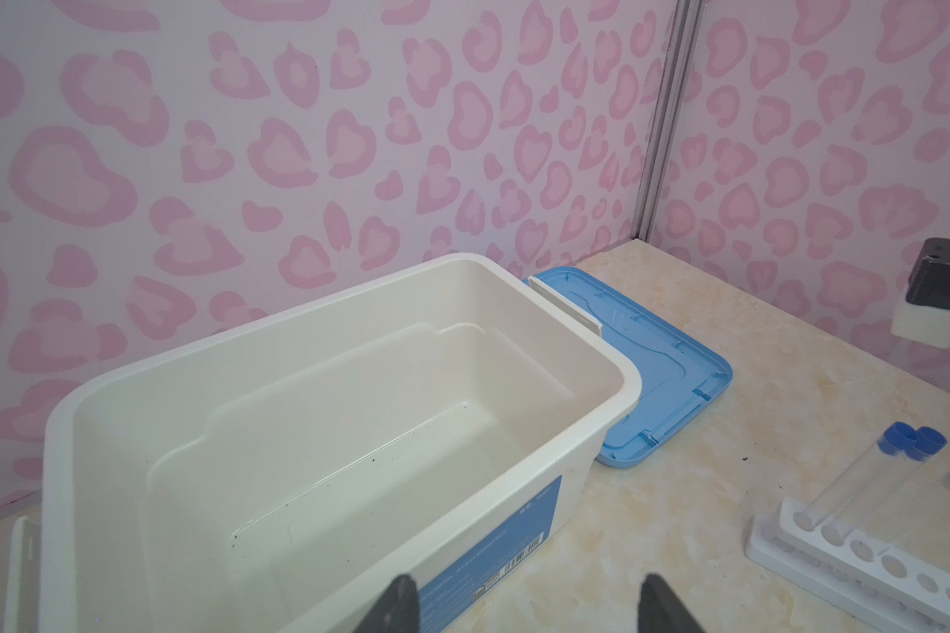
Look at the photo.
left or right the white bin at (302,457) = left
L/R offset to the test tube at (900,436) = right 0.251m
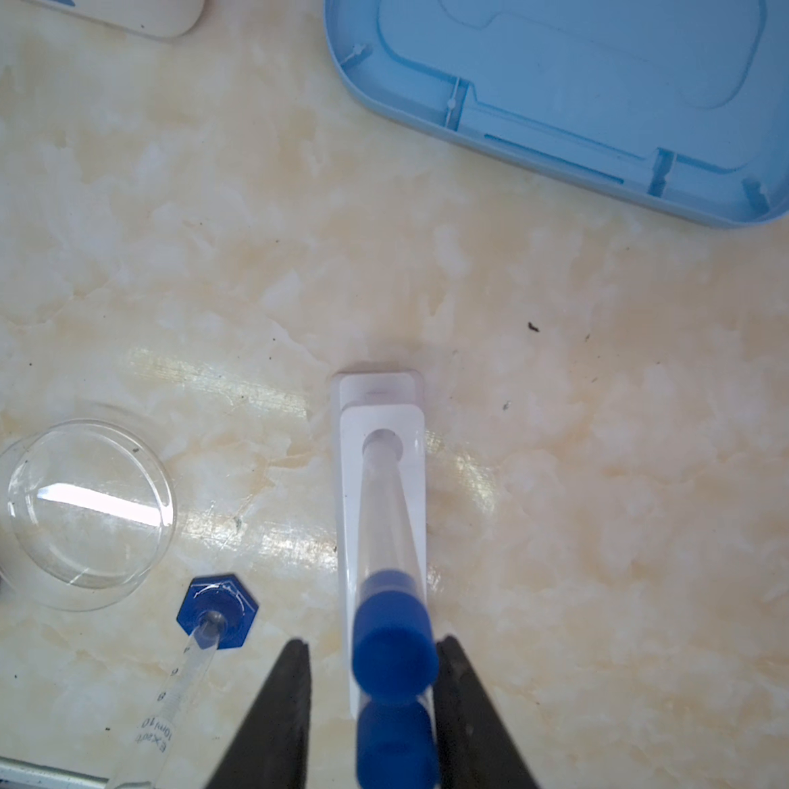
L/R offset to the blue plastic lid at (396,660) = right 0.006m
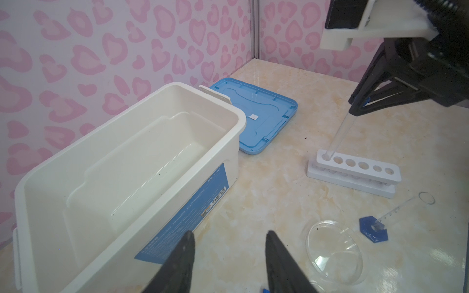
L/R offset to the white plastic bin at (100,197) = left 0.275m
